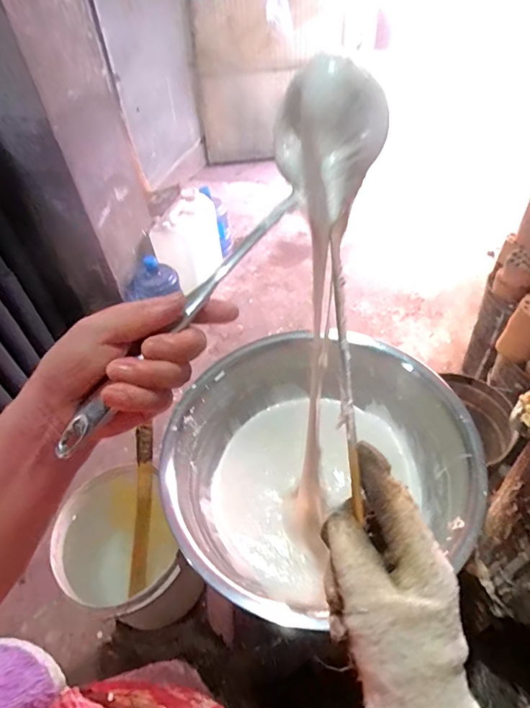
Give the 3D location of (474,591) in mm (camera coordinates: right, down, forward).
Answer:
(477, 541, 988)

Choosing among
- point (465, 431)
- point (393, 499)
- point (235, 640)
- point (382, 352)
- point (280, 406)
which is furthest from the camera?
point (235, 640)

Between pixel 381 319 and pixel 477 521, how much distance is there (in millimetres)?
1551

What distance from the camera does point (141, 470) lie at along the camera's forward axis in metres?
0.89

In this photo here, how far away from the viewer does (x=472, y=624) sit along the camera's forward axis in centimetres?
102.9

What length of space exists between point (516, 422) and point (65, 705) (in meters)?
0.78

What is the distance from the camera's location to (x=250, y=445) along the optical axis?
988mm

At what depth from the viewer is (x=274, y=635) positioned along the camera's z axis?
1230mm

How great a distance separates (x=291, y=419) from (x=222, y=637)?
0.65m

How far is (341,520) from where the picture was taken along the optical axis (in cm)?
28.4

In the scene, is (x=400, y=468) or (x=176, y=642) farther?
(x=176, y=642)

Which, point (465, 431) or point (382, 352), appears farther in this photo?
point (382, 352)

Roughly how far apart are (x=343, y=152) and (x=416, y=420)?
27.51 inches

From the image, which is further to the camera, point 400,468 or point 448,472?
point 400,468

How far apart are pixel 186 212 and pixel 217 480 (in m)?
1.61

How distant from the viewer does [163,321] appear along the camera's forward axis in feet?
0.95

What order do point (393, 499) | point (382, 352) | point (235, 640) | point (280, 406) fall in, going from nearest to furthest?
1. point (393, 499)
2. point (382, 352)
3. point (280, 406)
4. point (235, 640)

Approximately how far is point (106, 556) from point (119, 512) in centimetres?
10.9

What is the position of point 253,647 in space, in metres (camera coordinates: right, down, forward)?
(-0.033, 0.824, 1.220)

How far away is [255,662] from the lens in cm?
124.4

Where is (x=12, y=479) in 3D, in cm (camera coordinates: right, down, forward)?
(-17.3, 8.6, 29.7)

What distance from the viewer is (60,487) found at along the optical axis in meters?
0.31

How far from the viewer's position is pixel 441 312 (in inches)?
88.31
